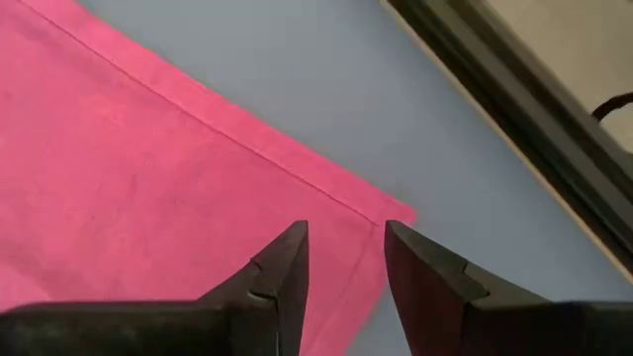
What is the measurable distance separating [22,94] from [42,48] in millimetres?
22

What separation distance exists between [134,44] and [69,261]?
0.097 m

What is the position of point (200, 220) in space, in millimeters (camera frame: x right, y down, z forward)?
(-49, 17, 134)

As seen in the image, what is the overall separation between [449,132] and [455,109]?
0.010 metres

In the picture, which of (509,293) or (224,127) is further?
(224,127)

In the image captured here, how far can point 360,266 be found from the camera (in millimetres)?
131

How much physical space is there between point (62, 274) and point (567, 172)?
0.207 metres

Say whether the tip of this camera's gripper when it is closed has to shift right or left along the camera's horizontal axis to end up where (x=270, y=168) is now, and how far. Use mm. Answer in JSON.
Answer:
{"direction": "left", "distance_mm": 30}

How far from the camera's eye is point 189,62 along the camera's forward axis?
141 millimetres

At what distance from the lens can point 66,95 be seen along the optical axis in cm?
14.0

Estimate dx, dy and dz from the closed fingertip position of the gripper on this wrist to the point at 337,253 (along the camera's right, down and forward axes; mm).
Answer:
(-2, 12, 23)

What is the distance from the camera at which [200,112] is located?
0.138 metres

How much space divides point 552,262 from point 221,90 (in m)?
0.156

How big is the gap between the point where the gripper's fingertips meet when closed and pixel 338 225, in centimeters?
2.4

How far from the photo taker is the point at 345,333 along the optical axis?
0.423 ft

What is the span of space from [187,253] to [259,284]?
81mm

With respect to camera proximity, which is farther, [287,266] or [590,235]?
[590,235]

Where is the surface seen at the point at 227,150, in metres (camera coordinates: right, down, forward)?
(-0.038, -0.012, 0.137)

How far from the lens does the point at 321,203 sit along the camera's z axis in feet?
0.439

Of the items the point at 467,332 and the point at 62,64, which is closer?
the point at 467,332

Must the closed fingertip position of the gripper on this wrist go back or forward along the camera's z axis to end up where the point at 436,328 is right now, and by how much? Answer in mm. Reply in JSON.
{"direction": "back", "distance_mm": 39}

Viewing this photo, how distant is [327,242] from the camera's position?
132 mm

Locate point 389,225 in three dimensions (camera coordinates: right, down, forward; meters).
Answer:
(0.023, 0.015, 0.104)

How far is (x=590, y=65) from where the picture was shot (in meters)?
0.131

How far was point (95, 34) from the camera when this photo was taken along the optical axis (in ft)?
0.468
